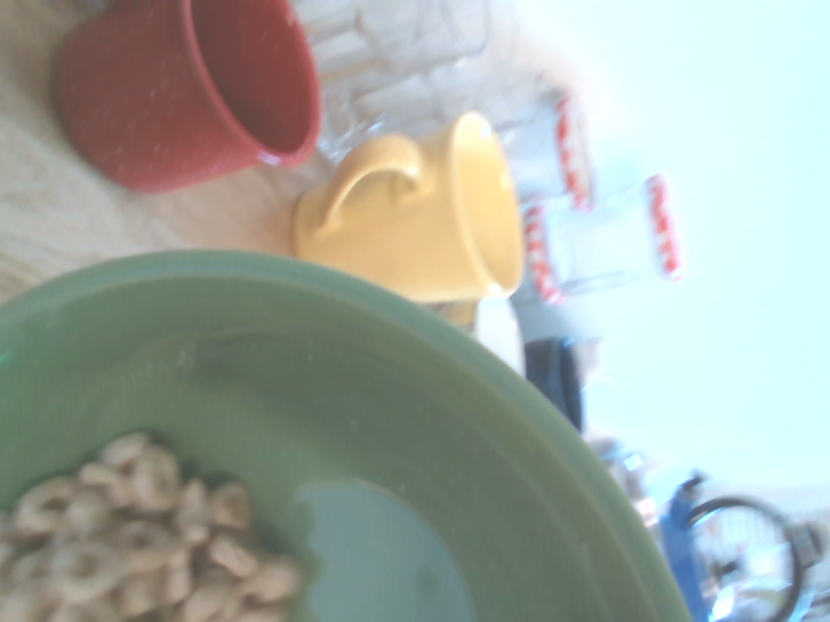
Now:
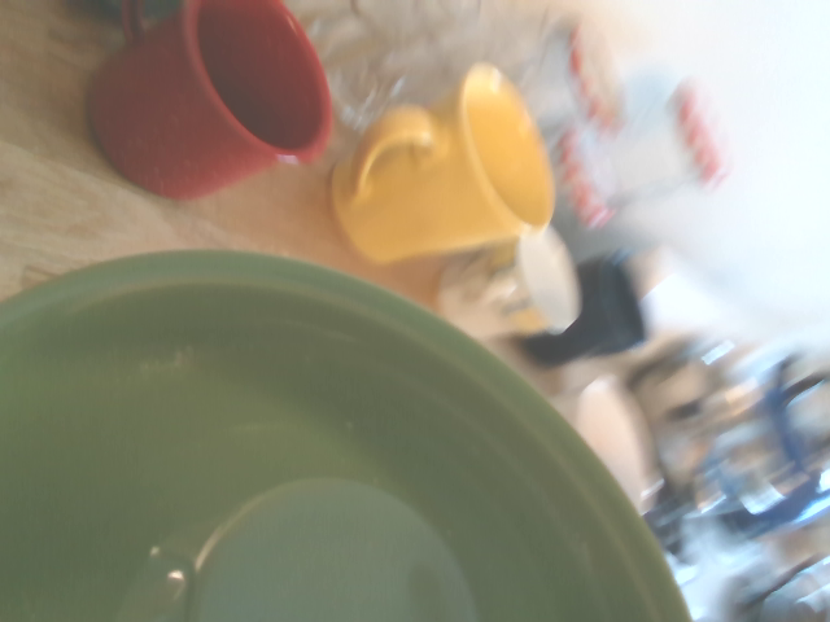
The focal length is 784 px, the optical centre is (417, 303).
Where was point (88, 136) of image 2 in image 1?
[48, 101]
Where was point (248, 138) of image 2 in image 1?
[234, 130]
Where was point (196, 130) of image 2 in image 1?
[176, 112]
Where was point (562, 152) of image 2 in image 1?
[528, 224]
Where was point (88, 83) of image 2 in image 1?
[59, 45]
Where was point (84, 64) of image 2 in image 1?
[58, 24]
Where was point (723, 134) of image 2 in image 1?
[684, 233]
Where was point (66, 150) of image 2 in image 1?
[20, 110]
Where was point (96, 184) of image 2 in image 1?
[47, 154]
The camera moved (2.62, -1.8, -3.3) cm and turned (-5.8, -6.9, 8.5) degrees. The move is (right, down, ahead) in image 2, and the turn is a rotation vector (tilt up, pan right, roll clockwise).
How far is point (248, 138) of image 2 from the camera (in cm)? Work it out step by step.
In image 1: (234, 130)
Lens distortion: small
With the camera's turn undone = (234, 130) rotated by (5.8, 6.9, -8.5) degrees = (298, 72)
Disparity in y = 72 - 138 = -66 px
Pixels from centre = 72 - 303 = -231 px
Depth = (focal length * move down - pixels from centre * move ahead) / disparity = (784 * (-1.8) - (-231) * (-3.3)) / (-66) = (-1411.2 - 762.3) / (-66) = -2173.5 / (-66) = 32.9 cm
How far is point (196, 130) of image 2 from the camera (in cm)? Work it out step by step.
In image 1: (176, 112)
Lens distortion: small
With the camera's turn undone = (176, 112) rotated by (5.8, 6.9, -8.5) degrees = (240, 64)
Disparity in y = 64 - 130 = -66 px
Pixels from centre = 64 - 303 = -239 px
Depth = (focal length * move down - pixels from centre * move ahead) / disparity = (784 * (-1.8) - (-239) * (-3.3)) / (-66) = (-1411.2 - 788.7) / (-66) = -2199.9 / (-66) = 33.3 cm
